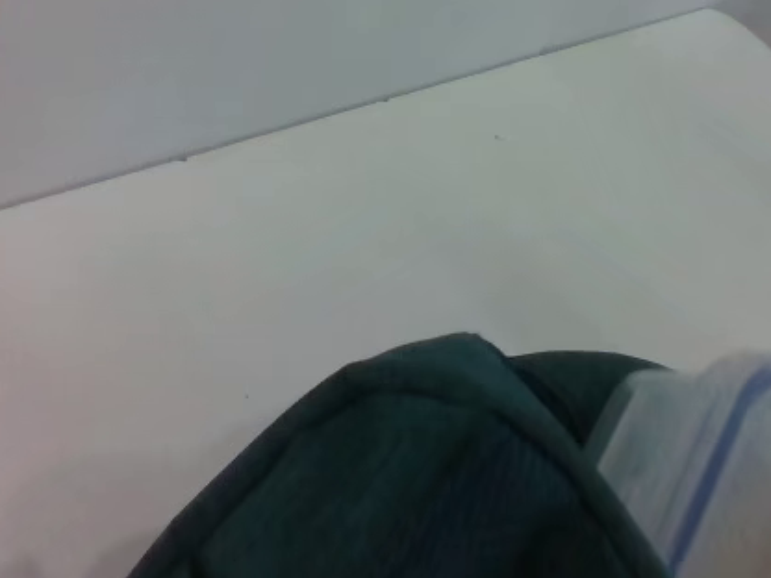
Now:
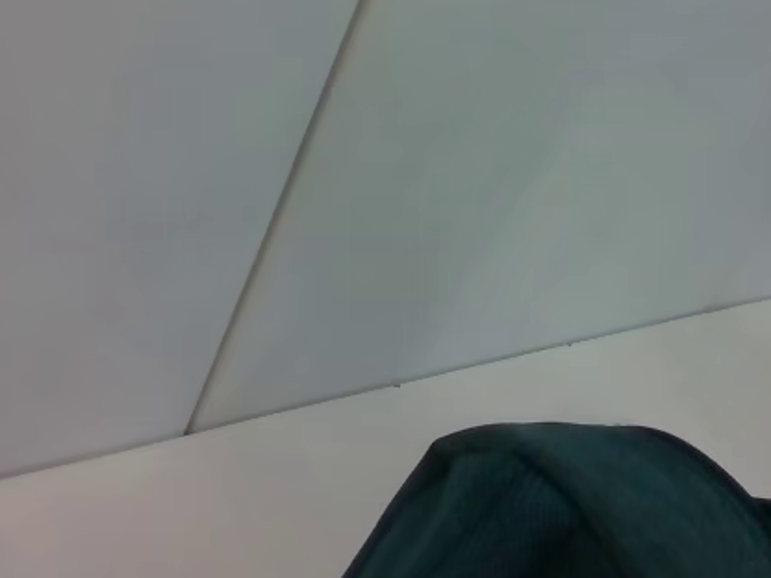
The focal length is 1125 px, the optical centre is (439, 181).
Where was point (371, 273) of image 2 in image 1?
[122, 50]
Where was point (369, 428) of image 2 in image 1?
[149, 208]
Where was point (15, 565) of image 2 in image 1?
out of view
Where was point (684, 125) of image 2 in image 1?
out of view
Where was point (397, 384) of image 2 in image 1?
[186, 156]
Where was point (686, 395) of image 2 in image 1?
[510, 146]
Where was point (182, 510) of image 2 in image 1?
out of view
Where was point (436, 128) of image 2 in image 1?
out of view
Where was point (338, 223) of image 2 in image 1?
[62, 1]
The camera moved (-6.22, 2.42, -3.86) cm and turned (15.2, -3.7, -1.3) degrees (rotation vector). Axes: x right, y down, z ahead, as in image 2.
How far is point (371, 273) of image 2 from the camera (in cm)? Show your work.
Same point in image 1: (122, 50)
Lens distortion: small
Corrected for the turn = (122, 50) rotated by (-15.2, 3.7, 1.3) degrees = (198, 344)
Disparity in x = 198 - 371 = -173 px
Pixels from centre = 198 - 439 = -241 px
Depth = (focal length × move right - pixels from centre × move ahead) / disparity = (1125 × (-6.22) - (-241) × (-3.86)) / (-173) = (-6997.5 - 930.26) / (-173) = -7927.76 / (-173) = 45.8 cm
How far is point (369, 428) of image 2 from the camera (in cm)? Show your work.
Same point in image 1: (149, 208)
Lens distortion: small
Corrected for the turn = (149, 208) rotated by (-15.2, 3.7, 1.3) degrees = (211, 507)
Disparity in x = 211 - 369 = -158 px
Pixels from centre = 211 - 439 = -228 px
Depth = (focal length × move right - pixels from centre × move ahead) / disparity = (1125 × (-6.22) - (-228) × (-3.86)) / (-158) = (-6997.5 - 880.08) / (-158) = -7877.58 / (-158) = 49.9 cm
